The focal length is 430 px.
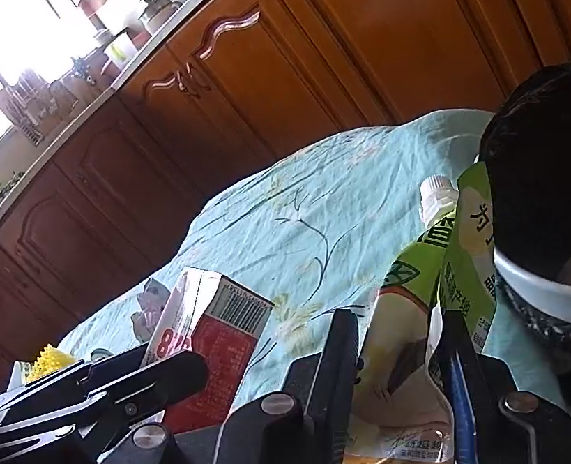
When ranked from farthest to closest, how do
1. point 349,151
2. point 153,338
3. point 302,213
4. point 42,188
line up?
point 42,188
point 349,151
point 302,213
point 153,338

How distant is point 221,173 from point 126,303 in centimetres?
98.7

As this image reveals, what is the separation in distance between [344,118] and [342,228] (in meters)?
0.766

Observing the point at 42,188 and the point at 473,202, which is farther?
the point at 42,188

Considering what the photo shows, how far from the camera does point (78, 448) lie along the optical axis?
116 mm

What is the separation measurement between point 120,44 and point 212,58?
79.4cm

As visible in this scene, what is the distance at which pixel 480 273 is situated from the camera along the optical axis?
0.135 m

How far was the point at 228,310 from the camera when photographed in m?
0.189

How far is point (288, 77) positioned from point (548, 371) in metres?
1.002

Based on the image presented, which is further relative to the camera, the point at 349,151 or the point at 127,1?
the point at 127,1

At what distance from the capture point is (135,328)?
0.389 metres

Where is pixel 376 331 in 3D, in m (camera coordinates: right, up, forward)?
(0.024, -0.028, 0.115)

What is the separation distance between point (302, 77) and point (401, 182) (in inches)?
30.04

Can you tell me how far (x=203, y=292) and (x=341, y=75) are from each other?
34.59 inches

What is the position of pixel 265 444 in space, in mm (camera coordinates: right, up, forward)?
(-5, -38, 71)

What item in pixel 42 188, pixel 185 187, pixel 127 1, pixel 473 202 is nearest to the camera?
pixel 473 202

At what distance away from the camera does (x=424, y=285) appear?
118 millimetres

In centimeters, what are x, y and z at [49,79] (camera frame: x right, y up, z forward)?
(-114.9, 66.2, 170.3)

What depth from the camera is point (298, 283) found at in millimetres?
351

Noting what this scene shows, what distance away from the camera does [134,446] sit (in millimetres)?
73

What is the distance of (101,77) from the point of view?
182.4 centimetres

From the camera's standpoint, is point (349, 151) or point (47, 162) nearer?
point (349, 151)

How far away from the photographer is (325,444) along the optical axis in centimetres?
7.4
